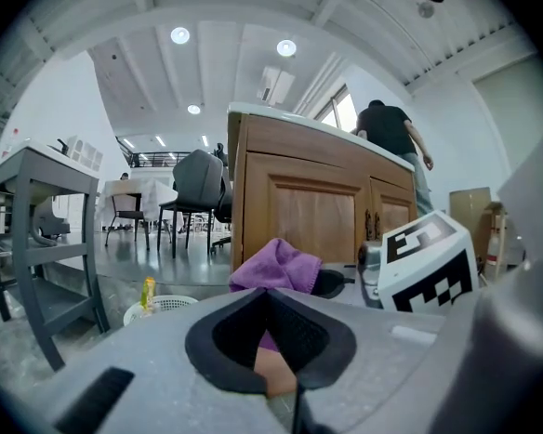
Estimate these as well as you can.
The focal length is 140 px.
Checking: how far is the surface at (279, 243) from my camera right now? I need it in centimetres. 17.7 cm
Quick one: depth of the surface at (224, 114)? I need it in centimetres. 482.4 cm
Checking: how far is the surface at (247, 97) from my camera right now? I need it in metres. 4.170 m
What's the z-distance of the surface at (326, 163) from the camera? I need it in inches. 9.7 in
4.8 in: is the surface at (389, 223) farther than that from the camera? Yes
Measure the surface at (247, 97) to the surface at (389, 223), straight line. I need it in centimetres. 595.0 cm
